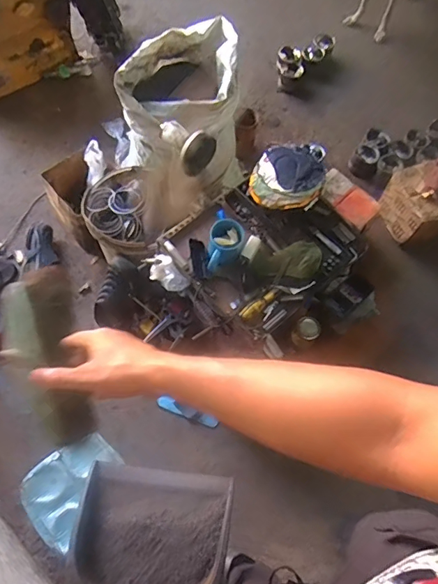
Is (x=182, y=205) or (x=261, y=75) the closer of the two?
(x=182, y=205)

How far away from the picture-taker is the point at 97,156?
1483 millimetres

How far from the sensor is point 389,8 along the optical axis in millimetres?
2162

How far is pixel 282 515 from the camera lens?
1217mm

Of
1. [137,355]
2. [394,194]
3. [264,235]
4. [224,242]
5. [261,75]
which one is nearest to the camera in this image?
[137,355]

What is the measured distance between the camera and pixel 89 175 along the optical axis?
1501 millimetres

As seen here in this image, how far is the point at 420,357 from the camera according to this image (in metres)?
1.41

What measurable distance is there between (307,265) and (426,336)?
584 millimetres

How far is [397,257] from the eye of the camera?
1.62m

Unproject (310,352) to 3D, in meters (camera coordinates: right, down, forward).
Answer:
(0.271, 0.183, 1.366)

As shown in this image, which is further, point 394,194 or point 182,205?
point 394,194

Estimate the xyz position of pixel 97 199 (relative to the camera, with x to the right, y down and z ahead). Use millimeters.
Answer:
(-345, -260, 1306)

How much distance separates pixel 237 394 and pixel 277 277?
76.4 cm

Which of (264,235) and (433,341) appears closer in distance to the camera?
(264,235)

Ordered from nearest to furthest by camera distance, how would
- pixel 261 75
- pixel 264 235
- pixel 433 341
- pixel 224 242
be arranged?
pixel 224 242, pixel 264 235, pixel 433 341, pixel 261 75

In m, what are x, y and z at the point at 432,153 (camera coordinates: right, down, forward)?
(0.808, -0.523, 1.782)

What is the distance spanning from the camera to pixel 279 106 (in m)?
1.88

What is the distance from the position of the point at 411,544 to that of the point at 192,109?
1097 mm

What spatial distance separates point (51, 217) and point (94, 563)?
46.45 inches

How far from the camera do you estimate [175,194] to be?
3.518 ft

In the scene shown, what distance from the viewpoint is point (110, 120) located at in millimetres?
1803

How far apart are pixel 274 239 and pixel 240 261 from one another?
0.472 feet

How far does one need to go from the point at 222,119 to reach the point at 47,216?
711 millimetres
